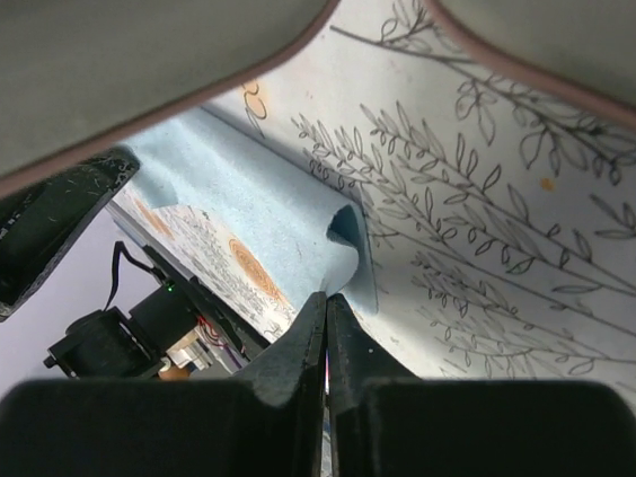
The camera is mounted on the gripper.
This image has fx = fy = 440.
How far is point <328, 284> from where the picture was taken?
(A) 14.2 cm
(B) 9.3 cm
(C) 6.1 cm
(A) 14.2 cm

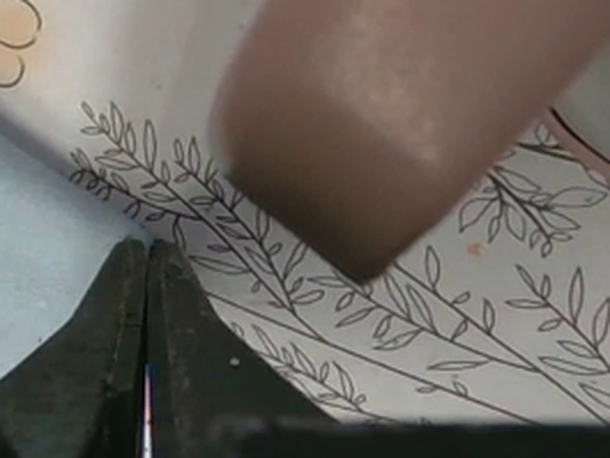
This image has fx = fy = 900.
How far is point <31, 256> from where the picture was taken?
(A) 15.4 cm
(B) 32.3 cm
(A) 15.4 cm

